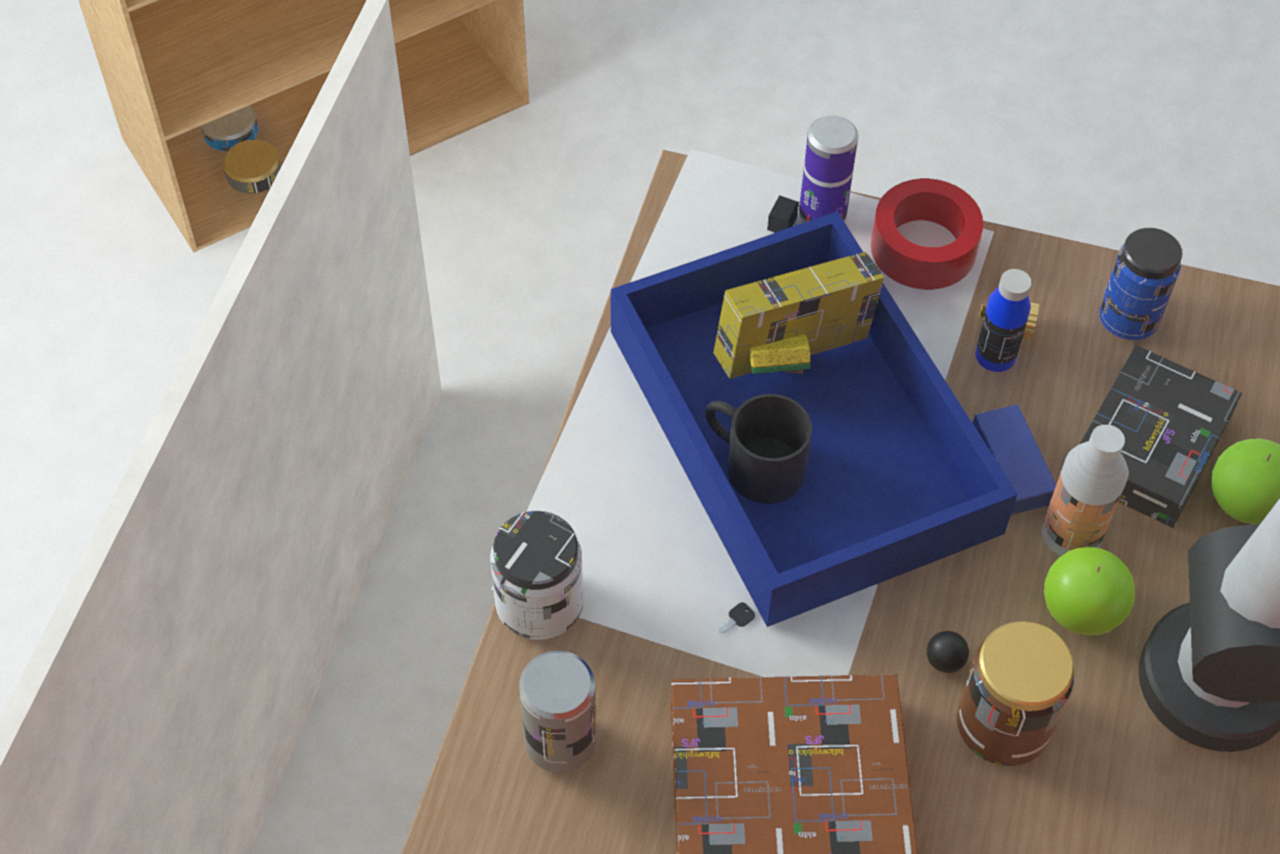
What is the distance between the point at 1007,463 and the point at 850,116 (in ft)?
4.10

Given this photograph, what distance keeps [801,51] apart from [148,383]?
1.16 metres

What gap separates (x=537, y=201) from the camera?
9.752 feet

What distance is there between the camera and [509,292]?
287.6 cm

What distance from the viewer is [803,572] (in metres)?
1.81

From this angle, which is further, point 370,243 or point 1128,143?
point 1128,143

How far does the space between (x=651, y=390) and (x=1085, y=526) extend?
44.9cm

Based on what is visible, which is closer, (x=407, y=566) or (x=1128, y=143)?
(x=407, y=566)

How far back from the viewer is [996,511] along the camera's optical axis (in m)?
1.87

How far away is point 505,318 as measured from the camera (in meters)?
2.85

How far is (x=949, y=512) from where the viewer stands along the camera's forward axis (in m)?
1.85

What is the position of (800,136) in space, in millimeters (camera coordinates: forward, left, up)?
(3049, -250, 453)

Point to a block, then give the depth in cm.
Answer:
(782, 214), 211.1 cm

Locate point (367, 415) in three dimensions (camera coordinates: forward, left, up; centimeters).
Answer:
(244.3, 34.1, 1.4)

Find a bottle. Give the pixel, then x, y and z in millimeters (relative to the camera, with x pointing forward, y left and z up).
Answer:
(1004, 322), at (1963, -366, 105)

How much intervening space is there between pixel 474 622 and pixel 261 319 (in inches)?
27.89

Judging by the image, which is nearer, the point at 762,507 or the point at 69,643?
the point at 69,643

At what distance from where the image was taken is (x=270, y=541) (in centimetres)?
218.9

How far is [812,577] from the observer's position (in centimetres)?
182.0
